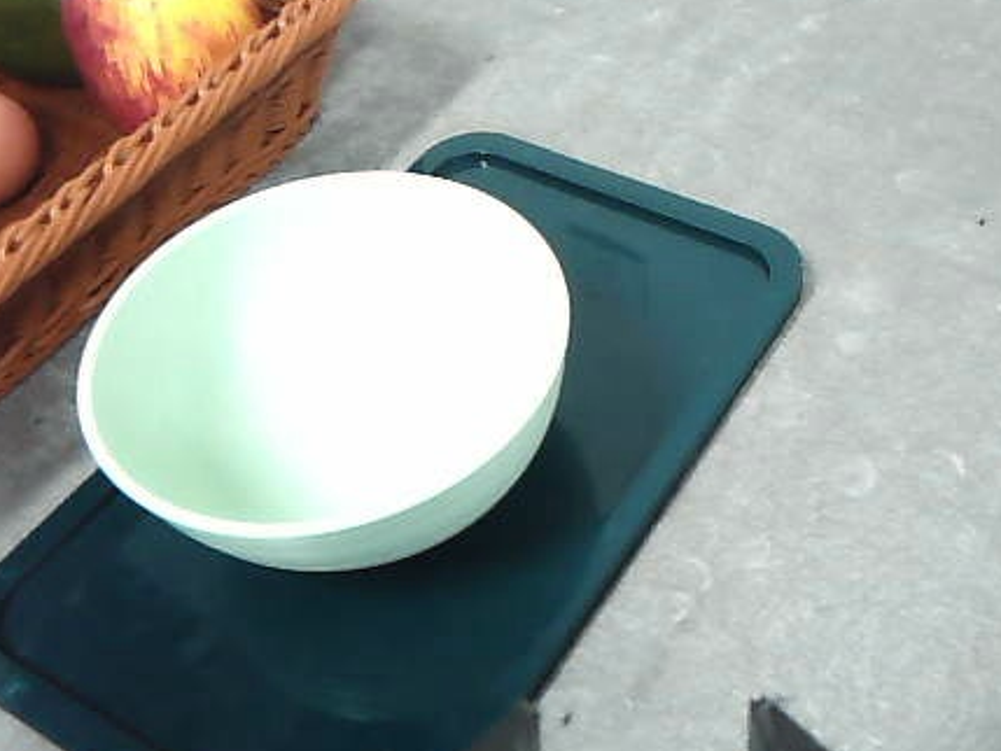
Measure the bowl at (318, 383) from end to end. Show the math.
Real size ≈ 12.7 cm
Edges: (80, 369), (561, 369)
Apparent size = 561 − 80 = 481 px
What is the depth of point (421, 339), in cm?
33.9
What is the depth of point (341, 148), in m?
0.434
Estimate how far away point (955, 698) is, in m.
0.290
